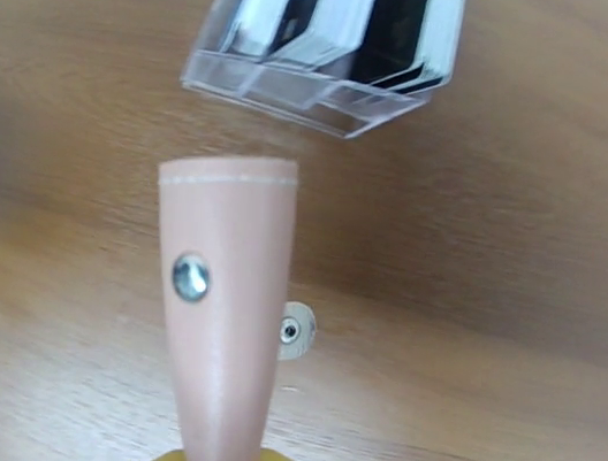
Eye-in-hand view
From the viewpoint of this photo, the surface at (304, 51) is 188 mm away.
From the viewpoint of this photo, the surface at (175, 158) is 237 mm away.
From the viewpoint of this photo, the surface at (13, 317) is 228 mm away.
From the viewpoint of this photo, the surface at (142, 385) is 225 mm away.
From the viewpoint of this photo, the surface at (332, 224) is 236 mm away.
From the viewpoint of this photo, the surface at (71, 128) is 239 mm away.
